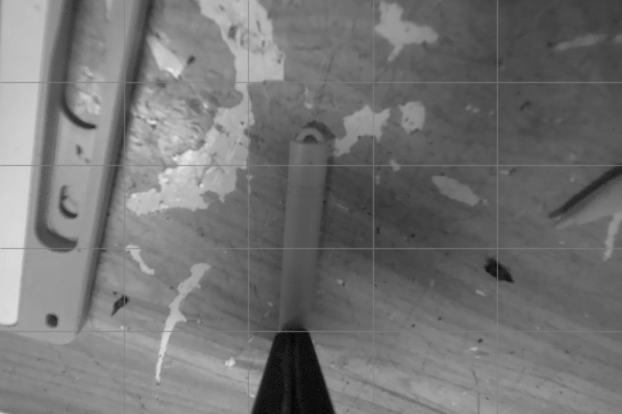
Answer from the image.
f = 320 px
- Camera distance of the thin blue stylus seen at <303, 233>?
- 0.081 m.
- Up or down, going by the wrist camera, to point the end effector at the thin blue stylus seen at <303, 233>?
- Up.
